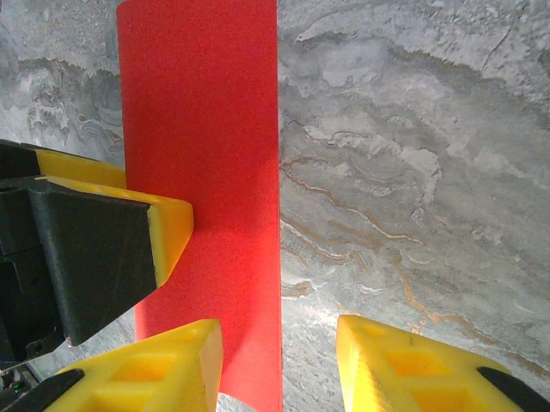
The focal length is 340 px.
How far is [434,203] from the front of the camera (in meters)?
0.106

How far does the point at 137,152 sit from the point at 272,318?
0.127m

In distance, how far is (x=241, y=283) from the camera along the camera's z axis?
16.1cm

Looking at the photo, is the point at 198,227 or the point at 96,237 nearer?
the point at 96,237

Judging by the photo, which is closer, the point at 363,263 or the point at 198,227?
the point at 363,263

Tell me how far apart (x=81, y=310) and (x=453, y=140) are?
136mm

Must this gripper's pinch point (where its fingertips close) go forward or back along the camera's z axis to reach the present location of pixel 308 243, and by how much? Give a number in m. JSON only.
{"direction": "forward", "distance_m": 0.043}

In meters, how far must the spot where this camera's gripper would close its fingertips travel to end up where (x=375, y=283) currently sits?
0.044

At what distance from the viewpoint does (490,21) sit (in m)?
0.093

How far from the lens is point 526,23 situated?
0.289 feet

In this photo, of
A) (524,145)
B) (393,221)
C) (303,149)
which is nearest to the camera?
(524,145)

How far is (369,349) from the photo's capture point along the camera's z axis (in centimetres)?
7.0

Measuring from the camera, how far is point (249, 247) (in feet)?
0.512

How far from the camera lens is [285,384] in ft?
0.490

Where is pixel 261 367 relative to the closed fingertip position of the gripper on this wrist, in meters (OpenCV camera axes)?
(-0.008, 0.041, 0.064)

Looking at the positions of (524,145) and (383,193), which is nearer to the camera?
(524,145)

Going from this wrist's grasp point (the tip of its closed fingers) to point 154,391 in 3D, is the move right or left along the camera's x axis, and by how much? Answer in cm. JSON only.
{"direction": "left", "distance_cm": 2.2}

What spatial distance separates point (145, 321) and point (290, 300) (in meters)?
0.118

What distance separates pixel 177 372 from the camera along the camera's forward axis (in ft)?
0.209

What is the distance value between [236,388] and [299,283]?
7.2cm

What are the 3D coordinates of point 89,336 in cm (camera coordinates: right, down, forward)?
(-6.9, 4.8, 12.2)

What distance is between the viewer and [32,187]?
0.109 m

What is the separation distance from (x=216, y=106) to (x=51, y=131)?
22.8 cm

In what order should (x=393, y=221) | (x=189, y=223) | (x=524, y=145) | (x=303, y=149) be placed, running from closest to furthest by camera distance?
1. (x=524, y=145)
2. (x=393, y=221)
3. (x=303, y=149)
4. (x=189, y=223)

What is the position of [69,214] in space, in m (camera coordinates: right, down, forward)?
(-0.068, 0.003, 0.109)

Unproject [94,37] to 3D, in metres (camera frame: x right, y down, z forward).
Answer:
(-0.131, -0.122, 0.239)

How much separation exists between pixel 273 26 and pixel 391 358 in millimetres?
130
